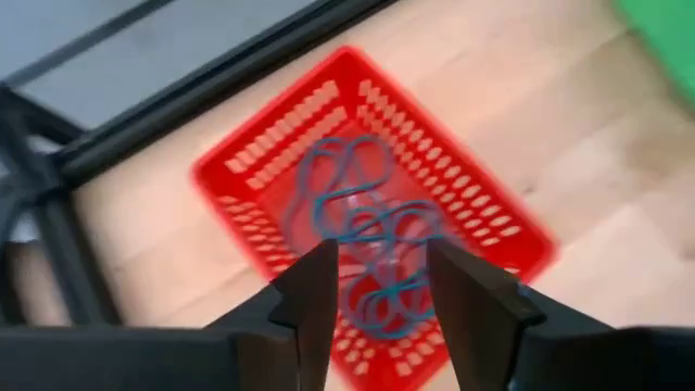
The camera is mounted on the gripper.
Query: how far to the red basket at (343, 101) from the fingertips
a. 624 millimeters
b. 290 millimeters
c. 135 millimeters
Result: c
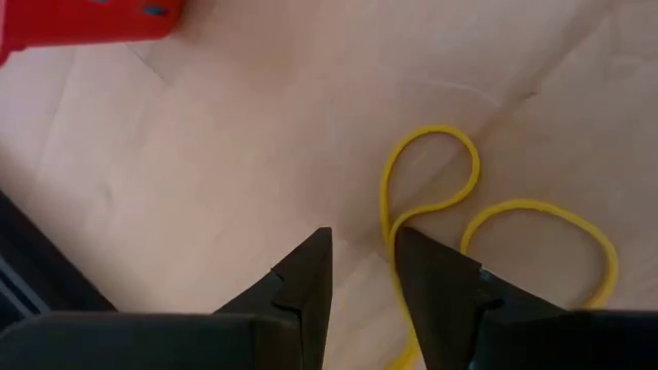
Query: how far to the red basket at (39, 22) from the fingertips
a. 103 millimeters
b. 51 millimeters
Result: a
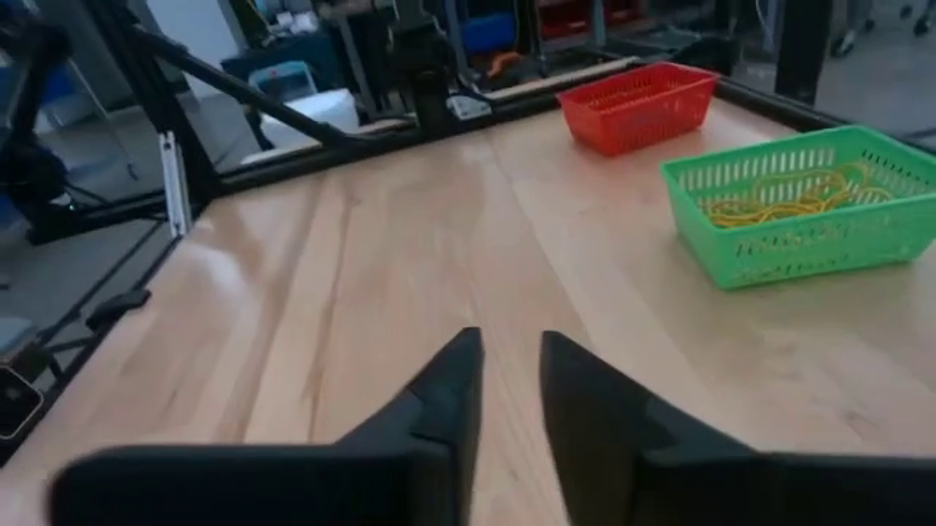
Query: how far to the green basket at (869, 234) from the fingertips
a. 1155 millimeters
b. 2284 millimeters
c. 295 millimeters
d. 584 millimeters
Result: c
